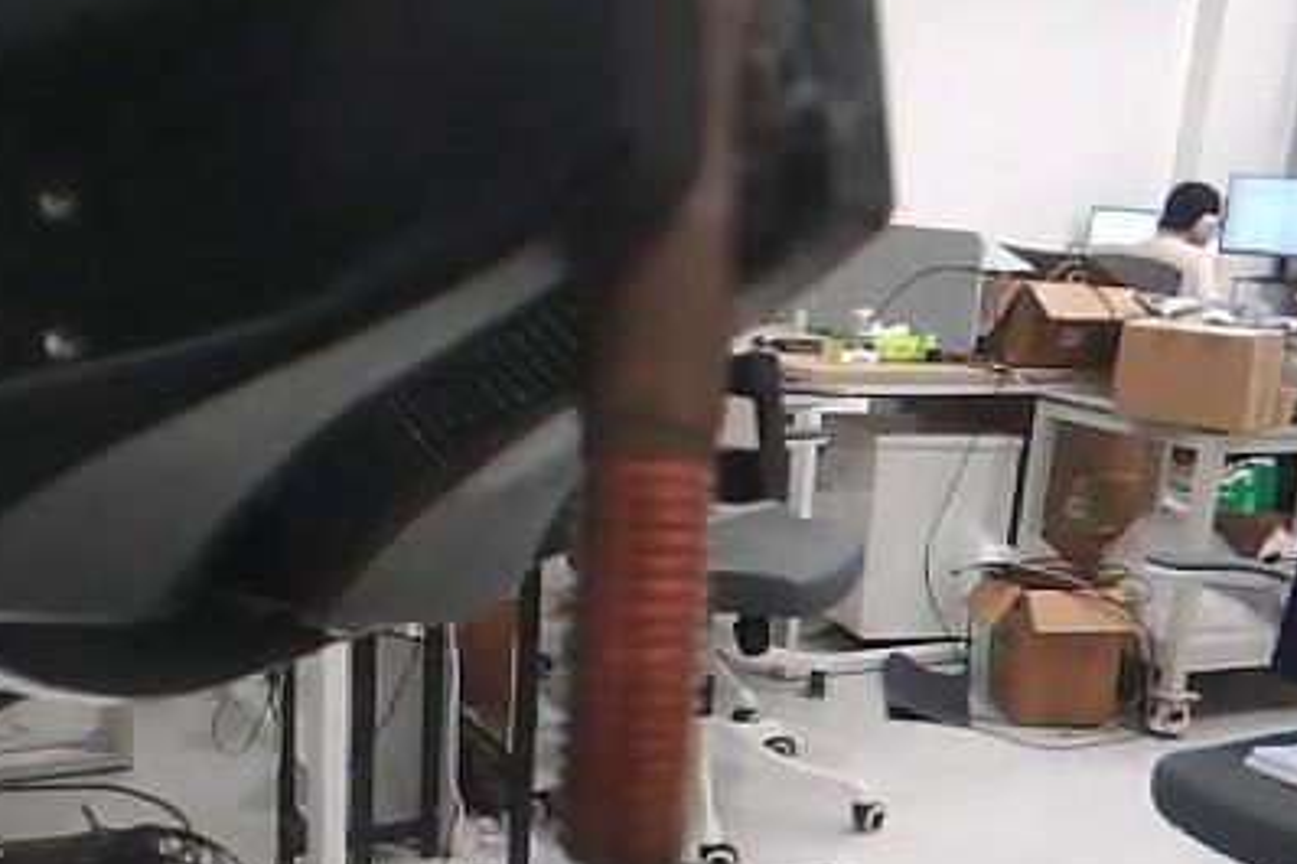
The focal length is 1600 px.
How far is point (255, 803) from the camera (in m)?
2.827
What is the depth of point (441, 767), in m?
2.613
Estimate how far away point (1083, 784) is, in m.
3.191
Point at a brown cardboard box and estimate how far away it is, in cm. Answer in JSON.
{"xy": [1050, 321], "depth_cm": 374.3}
